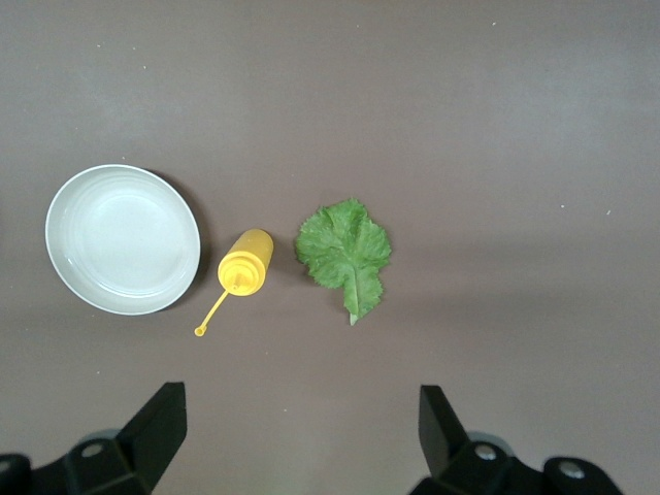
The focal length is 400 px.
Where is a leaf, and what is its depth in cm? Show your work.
Pixel: (342, 248)
Opposite edges: (315, 214), (381, 293)
Apparent size = √((381 - 315)² + (293 - 214)²) = 103 px
True size ≈ 13.6 cm
Depth = focal length · true size / apparent size = 400 · 13.6 / 103 = 52.8 cm
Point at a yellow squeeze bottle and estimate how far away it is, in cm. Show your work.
Pixel: (243, 265)
Opposite edges: (219, 279), (255, 292)
Apparent size = √((255 - 219)² + (292 - 279)²) = 38 px
True size ≈ 3.8 cm
Depth = focal length · true size / apparent size = 400 · 3.8 / 38 = 40.0 cm
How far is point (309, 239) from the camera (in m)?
0.513
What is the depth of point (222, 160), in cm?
51.3
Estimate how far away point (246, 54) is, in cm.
48.5
